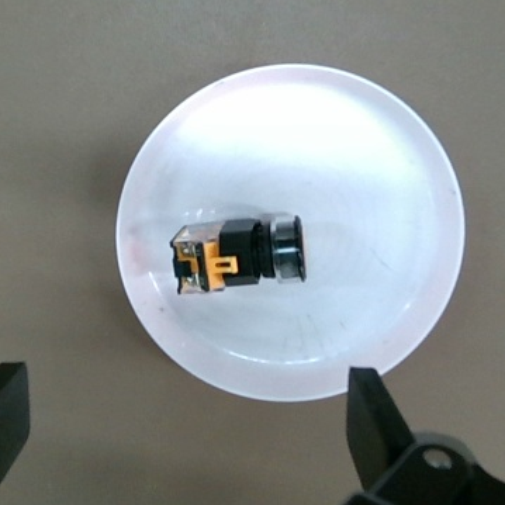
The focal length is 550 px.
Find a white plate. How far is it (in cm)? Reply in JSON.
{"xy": [307, 141], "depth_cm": 29.5}
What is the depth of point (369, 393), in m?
0.131
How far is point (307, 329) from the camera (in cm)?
31.5
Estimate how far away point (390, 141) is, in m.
0.291
